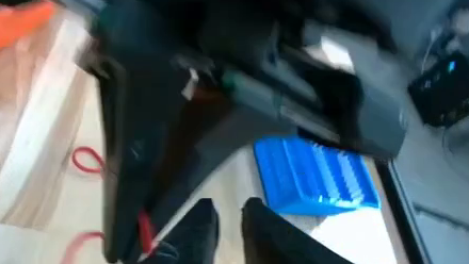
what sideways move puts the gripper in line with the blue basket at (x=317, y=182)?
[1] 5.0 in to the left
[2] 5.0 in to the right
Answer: 2
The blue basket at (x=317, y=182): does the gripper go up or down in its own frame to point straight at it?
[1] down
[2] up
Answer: 1
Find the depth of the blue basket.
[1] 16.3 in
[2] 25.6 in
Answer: 1
